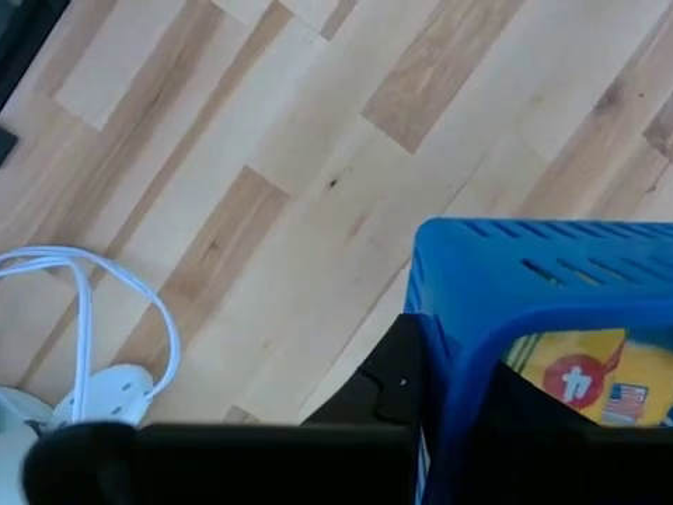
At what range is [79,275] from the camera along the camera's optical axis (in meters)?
0.299

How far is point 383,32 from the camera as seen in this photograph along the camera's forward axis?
1.006 ft

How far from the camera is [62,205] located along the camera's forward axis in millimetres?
318

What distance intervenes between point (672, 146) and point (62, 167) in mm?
436

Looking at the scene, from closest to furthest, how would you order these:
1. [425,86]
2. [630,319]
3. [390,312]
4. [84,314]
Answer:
1. [630,319]
2. [84,314]
3. [425,86]
4. [390,312]

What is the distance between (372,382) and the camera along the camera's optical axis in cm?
7.0

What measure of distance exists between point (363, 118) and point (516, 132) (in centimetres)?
11.2

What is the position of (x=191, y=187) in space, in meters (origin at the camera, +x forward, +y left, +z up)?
(0.319, 0.098, 0.044)

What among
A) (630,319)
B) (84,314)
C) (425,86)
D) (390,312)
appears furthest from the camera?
(390,312)

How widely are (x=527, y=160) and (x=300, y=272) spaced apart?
0.185 meters

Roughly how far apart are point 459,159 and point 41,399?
1.114ft

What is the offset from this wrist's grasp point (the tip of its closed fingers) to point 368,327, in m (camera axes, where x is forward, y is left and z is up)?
(0.232, -0.004, -0.037)

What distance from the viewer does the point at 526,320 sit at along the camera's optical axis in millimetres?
63

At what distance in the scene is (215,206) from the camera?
1.056 feet

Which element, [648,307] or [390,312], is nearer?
[648,307]

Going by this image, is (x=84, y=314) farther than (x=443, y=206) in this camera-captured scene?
No

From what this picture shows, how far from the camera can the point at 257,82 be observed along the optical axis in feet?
1.016

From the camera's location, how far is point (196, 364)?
339mm

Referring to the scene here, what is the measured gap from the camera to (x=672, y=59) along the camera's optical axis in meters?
0.314

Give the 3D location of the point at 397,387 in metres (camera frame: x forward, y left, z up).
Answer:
(0.067, -0.009, -0.020)

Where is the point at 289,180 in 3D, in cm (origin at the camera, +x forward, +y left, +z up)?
(32.1, 3.2, 5.0)

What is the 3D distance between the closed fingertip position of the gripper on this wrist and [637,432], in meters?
0.075

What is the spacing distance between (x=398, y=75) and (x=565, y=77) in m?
0.122

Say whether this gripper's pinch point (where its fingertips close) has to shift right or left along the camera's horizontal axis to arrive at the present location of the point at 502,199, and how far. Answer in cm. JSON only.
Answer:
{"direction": "right", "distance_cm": 10.3}

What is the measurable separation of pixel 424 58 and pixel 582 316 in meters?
0.287

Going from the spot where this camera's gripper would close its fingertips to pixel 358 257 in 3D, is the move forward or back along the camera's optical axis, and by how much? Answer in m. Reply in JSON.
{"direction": "forward", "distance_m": 0.223}
